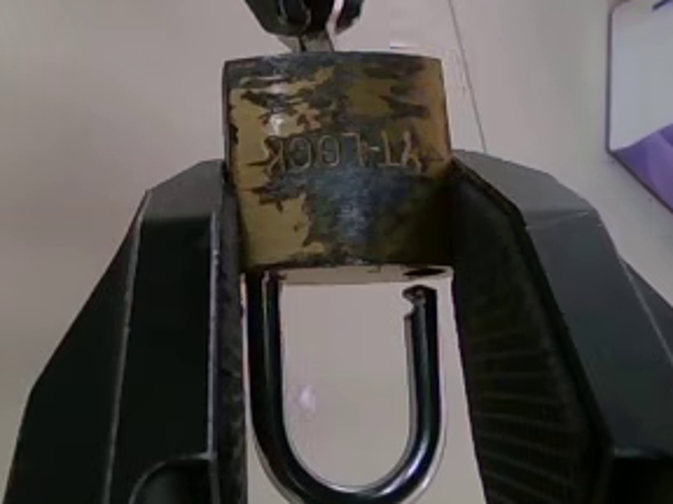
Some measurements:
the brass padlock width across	2.3 centimeters
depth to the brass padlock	9.6 centimeters
